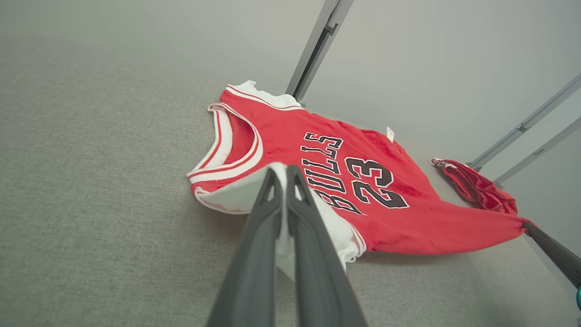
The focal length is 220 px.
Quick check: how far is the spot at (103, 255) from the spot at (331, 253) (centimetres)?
19.3 centimetres
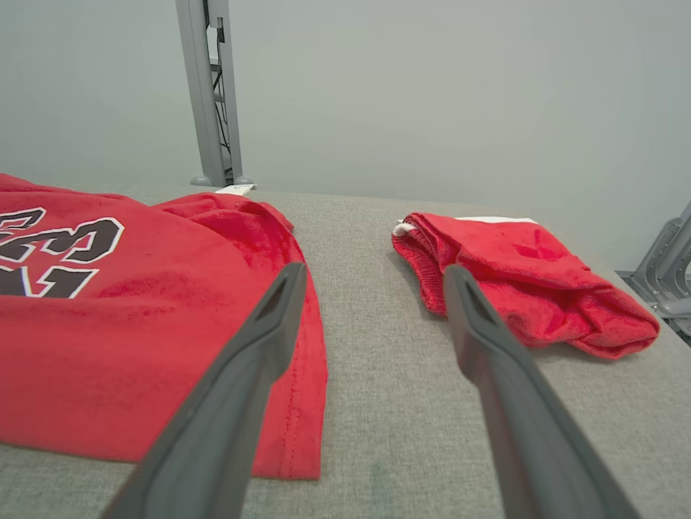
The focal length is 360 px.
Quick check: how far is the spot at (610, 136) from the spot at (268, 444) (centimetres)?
78.8 centimetres
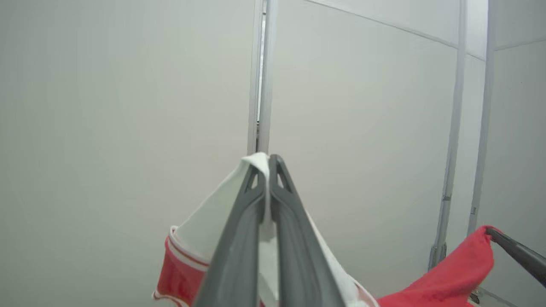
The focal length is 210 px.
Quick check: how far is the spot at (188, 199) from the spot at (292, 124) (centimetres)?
41.7 centimetres
